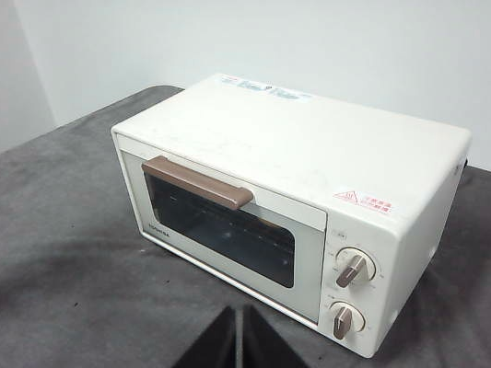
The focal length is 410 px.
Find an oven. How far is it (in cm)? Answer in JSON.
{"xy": [304, 192], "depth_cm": 37.9}
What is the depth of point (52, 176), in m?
0.810
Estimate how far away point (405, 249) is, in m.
0.361
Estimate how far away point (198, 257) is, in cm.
56.8
